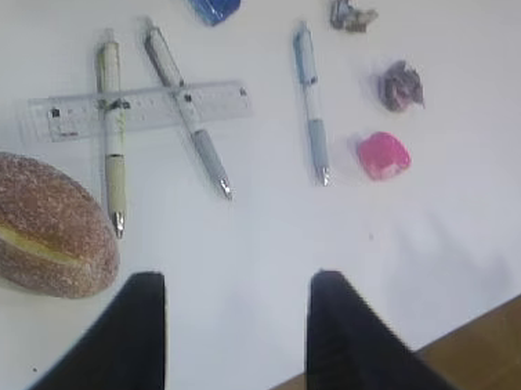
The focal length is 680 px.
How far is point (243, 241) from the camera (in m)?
0.494
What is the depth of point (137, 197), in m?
0.459
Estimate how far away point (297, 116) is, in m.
0.558
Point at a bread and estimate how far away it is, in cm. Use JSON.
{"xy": [8, 209], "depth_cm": 35.1}
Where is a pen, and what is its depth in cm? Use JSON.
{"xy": [306, 67], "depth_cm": 56.6}
